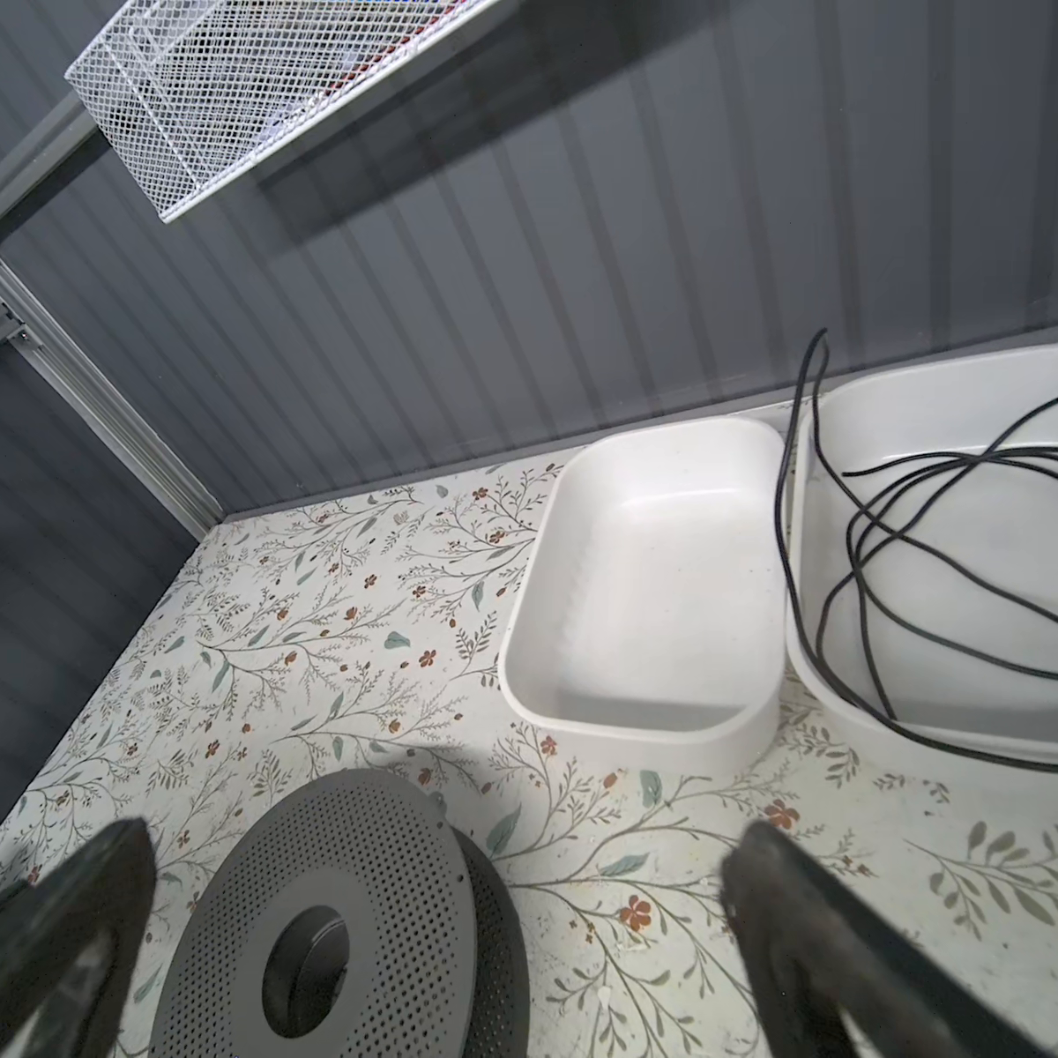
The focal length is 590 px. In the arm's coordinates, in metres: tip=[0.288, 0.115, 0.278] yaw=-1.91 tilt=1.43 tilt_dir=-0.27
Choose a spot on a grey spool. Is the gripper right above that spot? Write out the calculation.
Grey spool: pixel (281, 982)
Spot straight below the gripper: below the image
Error right in the image ≈ -0.206 m
Error up in the image ≈ 0.078 m
Image right, in the arm's axes = (cos(yaw), sin(yaw)) = (cos(-1.91), sin(-1.91)) = (-0.333, -0.943)
Image up, in the arm's axes = (-sin(yaw), cos(yaw)) = (0.943, -0.333)
Move = error right · image right + error up · image up = -0.206 · (-0.333, -0.943) + 0.078 · (0.943, -0.333) = (0.142, 0.168) m
New position = tip + move = (0.288, 0.115) + (0.142, 0.168) = (0.430, 0.283) m
Length of the move = √(0.142² + 0.168²) = 0.220 m
Lined up (within 0.02 m)? 0.220 ≥ 0.02, so no
